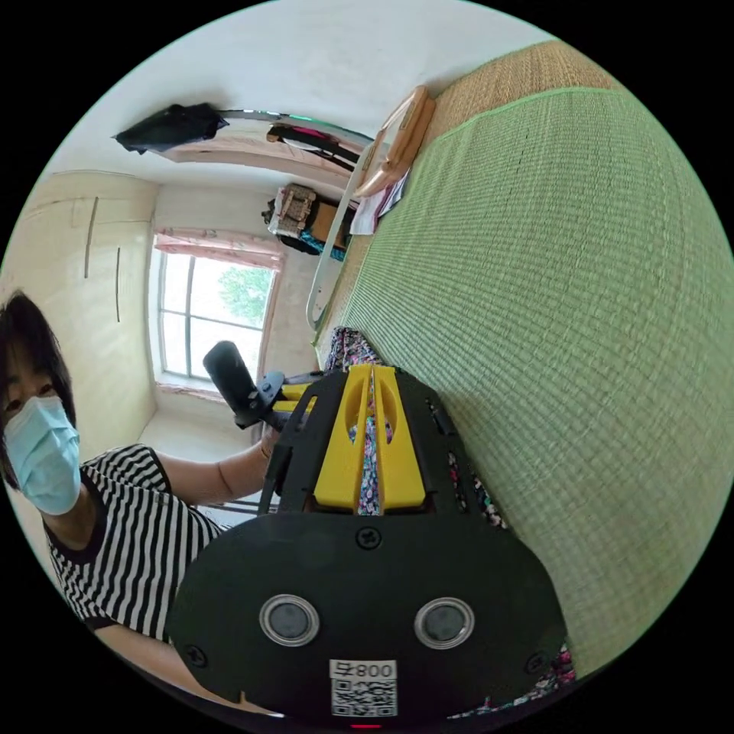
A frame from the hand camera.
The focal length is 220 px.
* **pixel (483, 380) depth estimate:** 0.7 ft
* **pixel (193, 362) depth estimate:** 12.4 ft
* **pixel (537, 397) depth estimate:** 0.5 ft
* **pixel (200, 334) depth estimate:** 11.5 ft
* **pixel (311, 248) depth estimate:** 8.9 ft
* **pixel (512, 430) depth estimate:** 0.6 ft
